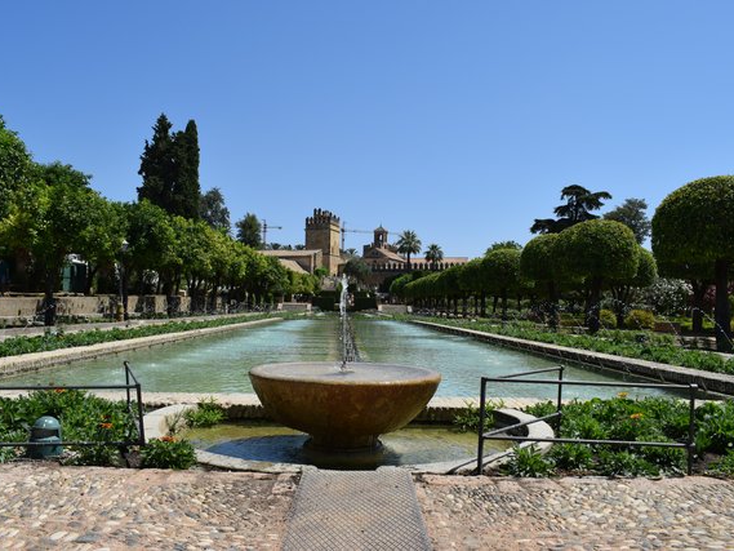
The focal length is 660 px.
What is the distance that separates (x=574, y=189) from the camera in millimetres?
57816

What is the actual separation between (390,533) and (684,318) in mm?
38281

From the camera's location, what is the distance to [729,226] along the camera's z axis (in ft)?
53.1

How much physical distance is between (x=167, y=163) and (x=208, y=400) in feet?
145

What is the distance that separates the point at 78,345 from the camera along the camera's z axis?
13555 millimetres

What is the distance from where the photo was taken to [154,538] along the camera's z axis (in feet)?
10.8

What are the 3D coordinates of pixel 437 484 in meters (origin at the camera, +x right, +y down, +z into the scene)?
(0.46, 1.35, 4.28)

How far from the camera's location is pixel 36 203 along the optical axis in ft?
70.6

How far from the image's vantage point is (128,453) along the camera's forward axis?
489cm

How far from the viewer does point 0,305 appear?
78.5 feet

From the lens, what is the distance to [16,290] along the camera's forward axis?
34.9 m

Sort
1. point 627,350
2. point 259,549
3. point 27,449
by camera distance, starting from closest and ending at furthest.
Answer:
point 259,549
point 27,449
point 627,350

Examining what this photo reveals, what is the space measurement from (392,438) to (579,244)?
18124 mm

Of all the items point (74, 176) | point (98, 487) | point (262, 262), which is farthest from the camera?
point (262, 262)

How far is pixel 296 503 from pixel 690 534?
7.04ft

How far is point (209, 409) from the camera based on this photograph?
6694 mm

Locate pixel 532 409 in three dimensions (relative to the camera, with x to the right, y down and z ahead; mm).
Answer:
(1697, 1380, 6822)

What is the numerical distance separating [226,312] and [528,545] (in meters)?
40.2

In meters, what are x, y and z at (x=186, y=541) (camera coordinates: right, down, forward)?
(-0.90, 1.33, 3.29)

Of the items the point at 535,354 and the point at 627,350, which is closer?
the point at 627,350

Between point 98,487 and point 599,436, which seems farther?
point 599,436

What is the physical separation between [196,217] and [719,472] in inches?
1890

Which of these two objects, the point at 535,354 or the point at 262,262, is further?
the point at 262,262
